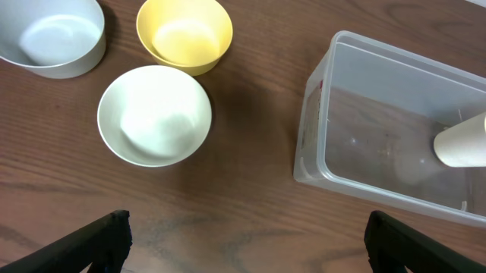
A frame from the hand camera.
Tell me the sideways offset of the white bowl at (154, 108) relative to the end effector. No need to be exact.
left: 4 inches
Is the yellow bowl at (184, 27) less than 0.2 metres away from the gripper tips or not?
no
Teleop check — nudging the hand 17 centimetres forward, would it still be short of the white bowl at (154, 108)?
yes
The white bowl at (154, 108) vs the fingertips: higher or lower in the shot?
higher
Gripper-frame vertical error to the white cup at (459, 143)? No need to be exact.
down: 3 inches
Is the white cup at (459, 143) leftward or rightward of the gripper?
right
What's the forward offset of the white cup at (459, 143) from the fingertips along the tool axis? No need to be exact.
9 inches
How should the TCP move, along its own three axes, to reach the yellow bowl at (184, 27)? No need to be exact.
left: 3 inches / up: 2 inches / forward: 13 inches
